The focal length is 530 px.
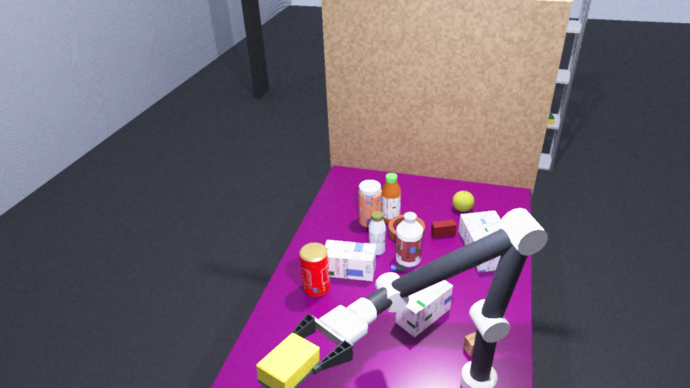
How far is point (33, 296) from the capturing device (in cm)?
221.0

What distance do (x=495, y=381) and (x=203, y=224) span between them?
184.3 cm

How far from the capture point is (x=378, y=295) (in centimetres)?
99.8

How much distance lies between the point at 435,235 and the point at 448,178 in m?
0.310

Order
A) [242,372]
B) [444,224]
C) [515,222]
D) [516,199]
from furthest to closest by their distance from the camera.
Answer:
[516,199], [444,224], [242,372], [515,222]

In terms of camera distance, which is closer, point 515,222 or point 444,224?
point 515,222

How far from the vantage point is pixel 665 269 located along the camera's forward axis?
7.286 feet

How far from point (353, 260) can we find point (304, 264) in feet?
0.428

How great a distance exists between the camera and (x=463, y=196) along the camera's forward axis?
1.504 meters

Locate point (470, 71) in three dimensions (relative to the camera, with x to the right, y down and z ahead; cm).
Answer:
(34.8, -34.2, 147.3)

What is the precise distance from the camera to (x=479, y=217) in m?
1.414

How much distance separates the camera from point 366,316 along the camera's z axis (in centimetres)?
95.7

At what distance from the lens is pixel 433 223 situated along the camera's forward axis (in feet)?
4.711

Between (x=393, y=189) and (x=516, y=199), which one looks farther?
(x=516, y=199)

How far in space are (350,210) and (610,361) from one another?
1.103 m

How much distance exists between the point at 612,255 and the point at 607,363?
1.984 ft

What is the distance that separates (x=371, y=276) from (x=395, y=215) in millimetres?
244

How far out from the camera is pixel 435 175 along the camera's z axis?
1696 mm

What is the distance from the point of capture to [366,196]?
1.427 m

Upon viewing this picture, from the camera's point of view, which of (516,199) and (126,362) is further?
(126,362)

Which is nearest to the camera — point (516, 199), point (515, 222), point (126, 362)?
point (515, 222)

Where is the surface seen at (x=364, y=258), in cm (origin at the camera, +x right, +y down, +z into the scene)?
(4.8, 15.6, 128.5)

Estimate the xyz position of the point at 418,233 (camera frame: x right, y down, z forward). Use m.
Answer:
(0.181, 0.098, 1.305)
